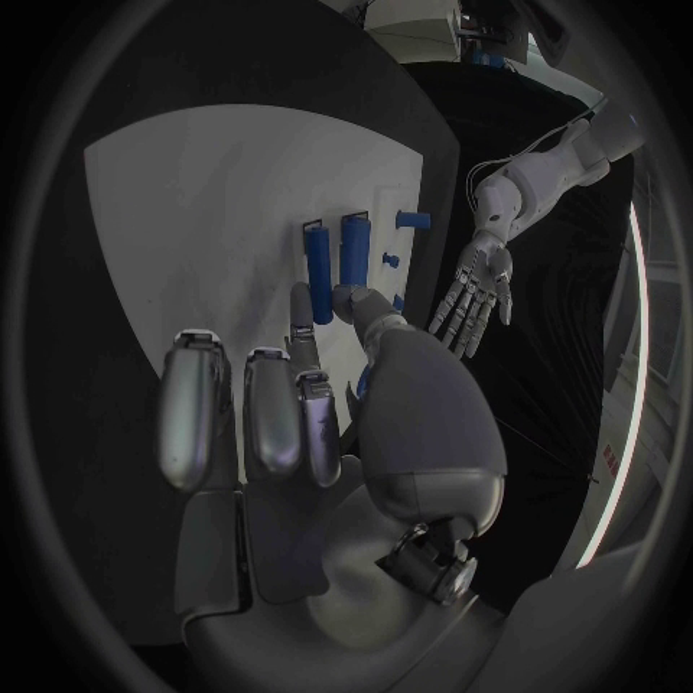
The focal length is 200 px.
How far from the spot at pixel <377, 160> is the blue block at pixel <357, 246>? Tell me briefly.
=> Roughly 10.3 centimetres in a straight line.
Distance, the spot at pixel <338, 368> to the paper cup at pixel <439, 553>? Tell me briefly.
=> I can't spot any paper cup.
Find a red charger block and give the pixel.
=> This photo doesn't show any red charger block.
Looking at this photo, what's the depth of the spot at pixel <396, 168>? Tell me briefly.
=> Close to 20.6 centimetres.
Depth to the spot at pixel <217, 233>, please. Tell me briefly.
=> Looks like 8.9 centimetres.
